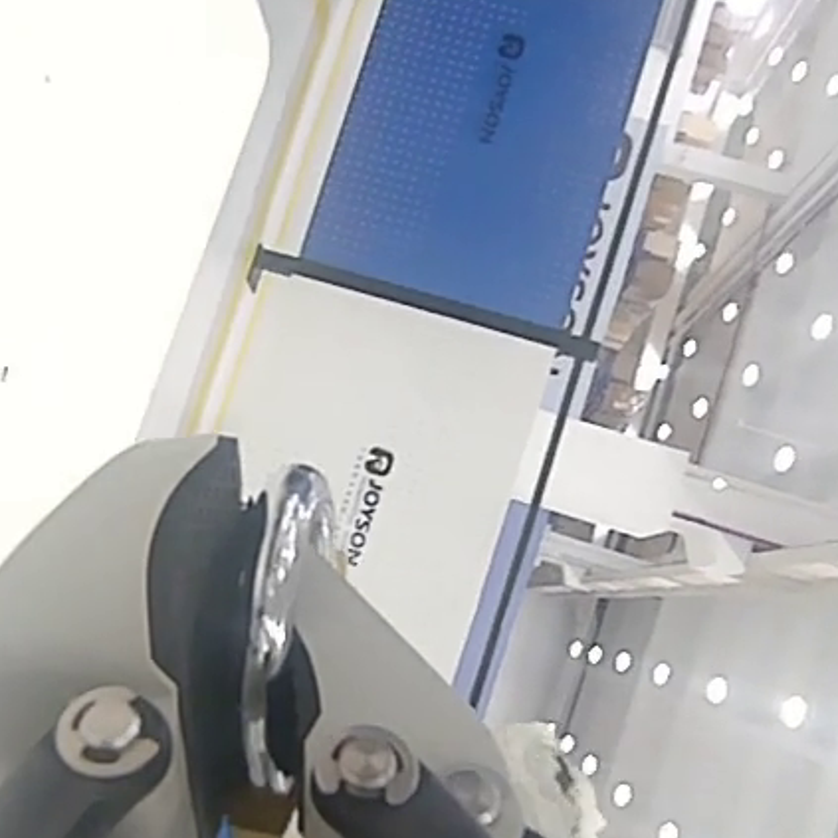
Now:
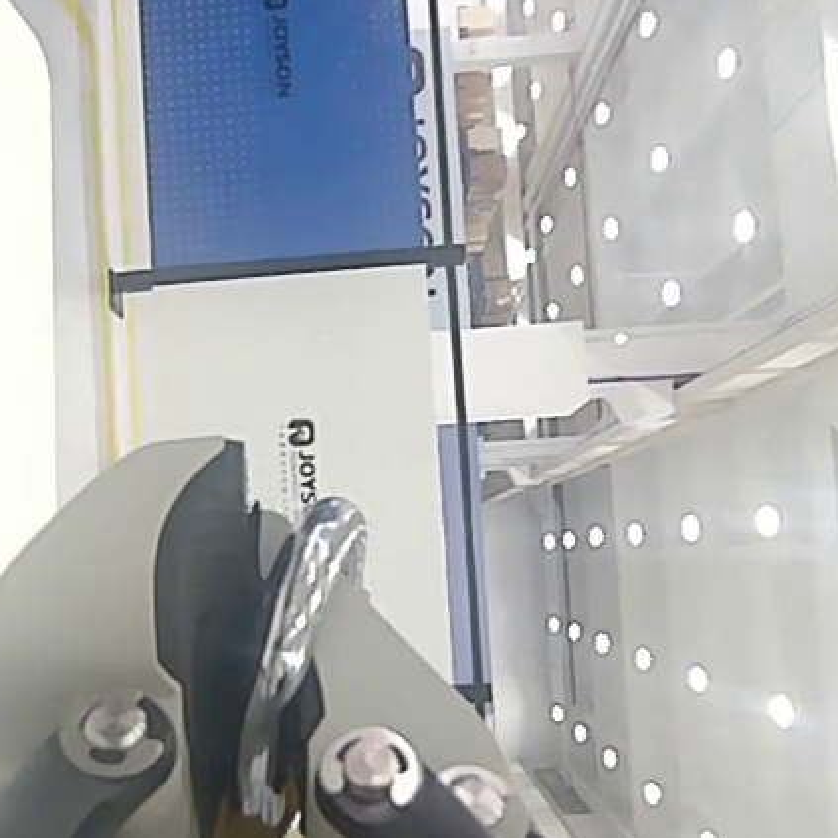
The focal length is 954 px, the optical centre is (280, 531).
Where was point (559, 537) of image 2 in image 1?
[587, 649]
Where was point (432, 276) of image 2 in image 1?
[560, 360]
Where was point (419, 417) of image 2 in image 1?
[496, 486]
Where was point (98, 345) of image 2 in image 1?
[222, 312]
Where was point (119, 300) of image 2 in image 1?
[258, 275]
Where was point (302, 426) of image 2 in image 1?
[381, 456]
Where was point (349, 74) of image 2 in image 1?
[555, 142]
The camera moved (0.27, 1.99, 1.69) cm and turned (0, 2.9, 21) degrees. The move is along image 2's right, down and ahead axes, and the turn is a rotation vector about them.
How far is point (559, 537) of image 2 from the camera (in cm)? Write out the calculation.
Same point in image 1: (587, 649)
Lens distortion: small
Without the rotation = (587, 649) rotated by (0, -2.9, -21) degrees = (557, 540)
Disparity in y = 540 - 537 = 3 px, too small to triangulate
Estimated depth ≈ 844.9 cm
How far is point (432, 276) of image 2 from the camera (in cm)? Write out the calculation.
Same point in image 1: (560, 360)
Lens distortion: small
Without the rotation = (560, 360) rotated by (0, -2.9, -21) degrees = (431, 283)
Disparity in y = 283 - 276 = 7 px, too small to triangulate
Estimated depth ≈ 315.0 cm
